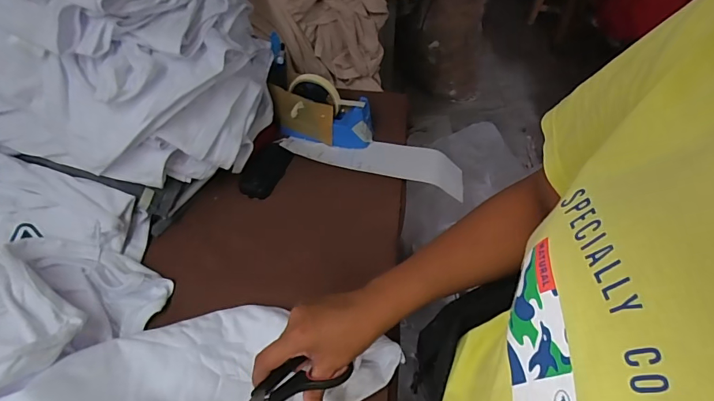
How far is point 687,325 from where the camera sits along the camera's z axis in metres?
0.16

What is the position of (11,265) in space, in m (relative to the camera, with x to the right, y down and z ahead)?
(-0.372, 0.071, 0.443)

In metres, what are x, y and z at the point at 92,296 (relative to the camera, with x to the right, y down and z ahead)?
(-0.318, 0.116, 0.495)

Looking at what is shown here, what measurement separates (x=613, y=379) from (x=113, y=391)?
43.2cm

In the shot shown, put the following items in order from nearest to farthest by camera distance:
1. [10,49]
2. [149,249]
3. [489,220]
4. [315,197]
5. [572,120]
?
[572,120] < [489,220] < [10,49] < [149,249] < [315,197]

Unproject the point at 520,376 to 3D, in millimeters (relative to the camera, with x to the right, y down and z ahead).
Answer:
(89, 96, 225)

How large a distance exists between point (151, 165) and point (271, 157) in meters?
0.18

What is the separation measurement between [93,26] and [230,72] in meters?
0.16

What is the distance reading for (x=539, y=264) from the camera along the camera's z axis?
0.782 ft

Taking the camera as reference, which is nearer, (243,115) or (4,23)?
(4,23)

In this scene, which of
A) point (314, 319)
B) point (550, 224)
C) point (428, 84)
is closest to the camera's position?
point (550, 224)

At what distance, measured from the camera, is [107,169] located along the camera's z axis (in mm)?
529

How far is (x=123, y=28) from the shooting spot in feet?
1.53

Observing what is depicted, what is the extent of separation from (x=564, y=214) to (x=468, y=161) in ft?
2.62

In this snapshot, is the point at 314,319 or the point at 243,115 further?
the point at 243,115

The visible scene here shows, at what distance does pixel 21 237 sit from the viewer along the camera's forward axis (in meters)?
0.51

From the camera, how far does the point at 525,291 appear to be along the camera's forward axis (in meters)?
0.24

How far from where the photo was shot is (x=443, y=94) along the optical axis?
208.6 cm

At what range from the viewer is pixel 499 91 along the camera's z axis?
215.0cm

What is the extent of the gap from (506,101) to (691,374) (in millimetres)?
2171

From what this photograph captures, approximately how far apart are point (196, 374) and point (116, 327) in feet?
0.44

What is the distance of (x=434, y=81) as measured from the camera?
2024mm

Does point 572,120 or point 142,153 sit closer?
point 572,120
